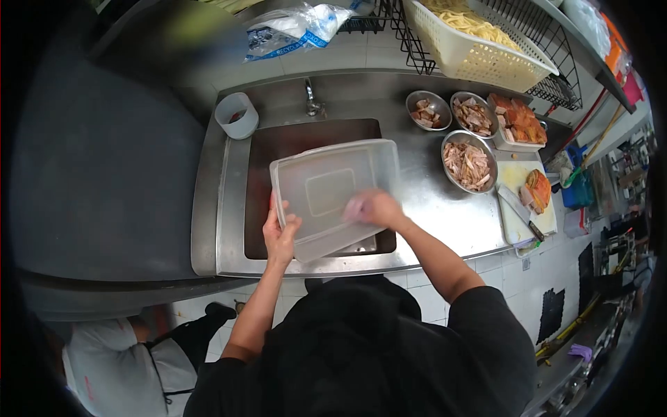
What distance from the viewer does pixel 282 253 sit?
415 millimetres

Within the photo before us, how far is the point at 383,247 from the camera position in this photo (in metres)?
0.951

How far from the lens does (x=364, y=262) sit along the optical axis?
0.646m

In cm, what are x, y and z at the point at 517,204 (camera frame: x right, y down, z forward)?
(73.4, 1.4, 63.9)

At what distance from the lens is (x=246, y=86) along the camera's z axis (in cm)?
68.5

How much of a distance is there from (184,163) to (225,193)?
8.66 inches

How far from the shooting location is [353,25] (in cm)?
31.4

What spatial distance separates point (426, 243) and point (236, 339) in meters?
0.473

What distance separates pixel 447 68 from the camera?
0.273 m

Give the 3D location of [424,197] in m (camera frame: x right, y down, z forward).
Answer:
(0.305, -0.014, 0.702)

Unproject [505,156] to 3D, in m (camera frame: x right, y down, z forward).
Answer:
(0.769, -0.203, 0.732)

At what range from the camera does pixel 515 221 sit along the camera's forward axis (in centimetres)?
62.1

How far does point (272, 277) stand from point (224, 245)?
0.361 metres

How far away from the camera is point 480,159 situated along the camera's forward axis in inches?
24.51

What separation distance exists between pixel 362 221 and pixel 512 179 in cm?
70.7

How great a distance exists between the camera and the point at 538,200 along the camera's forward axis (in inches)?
23.27

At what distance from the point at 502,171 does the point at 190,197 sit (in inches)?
46.26

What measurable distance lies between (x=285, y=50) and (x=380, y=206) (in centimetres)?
43.4
